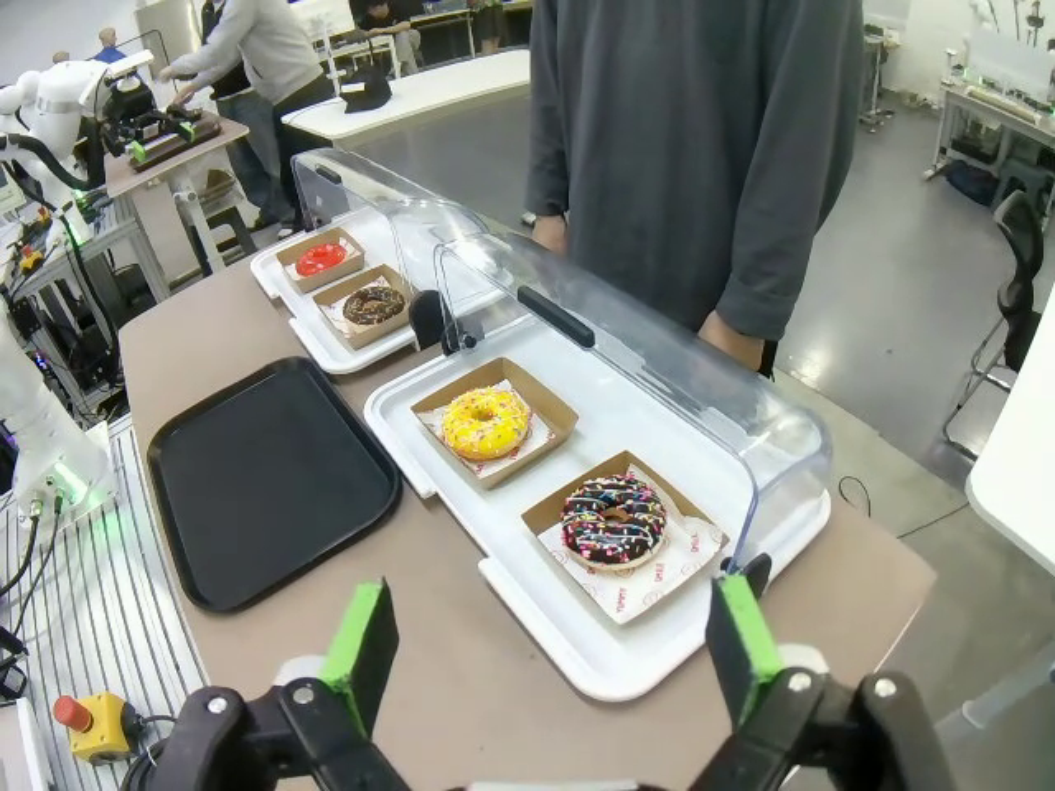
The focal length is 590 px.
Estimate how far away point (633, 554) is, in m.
0.488
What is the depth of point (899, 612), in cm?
43.9
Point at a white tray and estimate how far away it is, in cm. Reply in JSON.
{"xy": [610, 659], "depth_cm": 44.6}
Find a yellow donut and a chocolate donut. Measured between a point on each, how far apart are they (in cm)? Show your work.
Yellow donut: pixel (485, 421), depth ~ 62.5 cm
Chocolate donut: pixel (614, 518), depth ~ 50.6 cm
Difference across the image ~ 14.5 cm
Depth difference = 62.5 - 50.6 = 11.9 cm
Straight-line distance = sqrt(difference across the image**2 + depth difference**2) = sqrt(14.5**2 + 11.9**2) = 18.8 cm
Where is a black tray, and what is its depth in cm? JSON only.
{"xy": [272, 477], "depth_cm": 63.7}
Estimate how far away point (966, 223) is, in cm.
260.4
